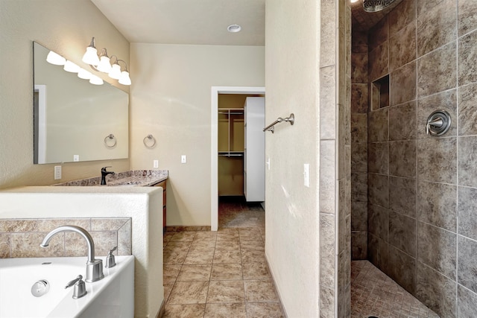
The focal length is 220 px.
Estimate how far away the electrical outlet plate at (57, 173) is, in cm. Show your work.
Endpoints: (57, 165), (57, 179)
Physical size ≈ 12.6 cm
Apparent size = 179 − 165 = 14 px
Distance = focal length × physical size / apparent size = 220 × 12.6 / 14 = 198.0 cm
